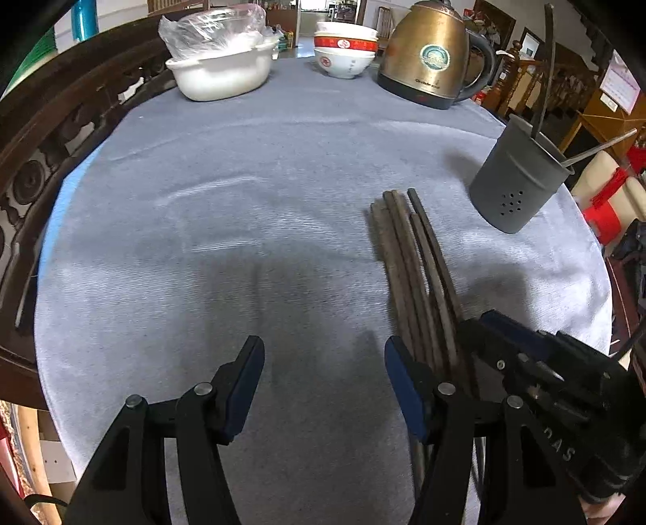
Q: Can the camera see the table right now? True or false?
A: true
